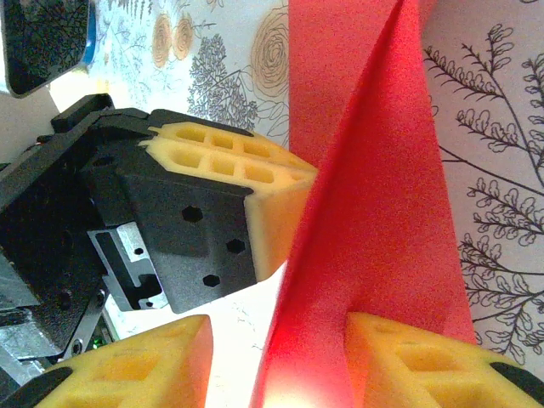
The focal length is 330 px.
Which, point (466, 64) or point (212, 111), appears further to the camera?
point (212, 111)

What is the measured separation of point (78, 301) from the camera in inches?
3.81

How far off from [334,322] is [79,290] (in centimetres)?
8.0

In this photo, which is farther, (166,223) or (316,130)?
(316,130)

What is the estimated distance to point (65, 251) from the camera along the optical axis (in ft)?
0.296

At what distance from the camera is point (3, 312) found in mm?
81

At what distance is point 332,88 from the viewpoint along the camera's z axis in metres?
0.124

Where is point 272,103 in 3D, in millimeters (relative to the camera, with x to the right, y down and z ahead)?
(-1, -46, 152)

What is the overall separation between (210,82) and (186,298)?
13.2 cm

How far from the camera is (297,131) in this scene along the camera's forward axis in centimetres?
14.0

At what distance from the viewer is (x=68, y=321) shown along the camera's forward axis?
0.092 meters

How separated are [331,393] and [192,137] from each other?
105mm

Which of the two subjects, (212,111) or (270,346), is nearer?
(270,346)

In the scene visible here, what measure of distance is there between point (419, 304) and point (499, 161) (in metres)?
0.043

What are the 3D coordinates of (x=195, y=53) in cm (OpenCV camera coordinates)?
(-5.0, -9.4, 20.8)

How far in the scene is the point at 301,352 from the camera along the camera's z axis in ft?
0.390

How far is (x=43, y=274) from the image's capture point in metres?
0.082

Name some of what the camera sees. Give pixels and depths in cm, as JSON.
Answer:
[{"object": "paper", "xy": [374, 212], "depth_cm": 9.7}]
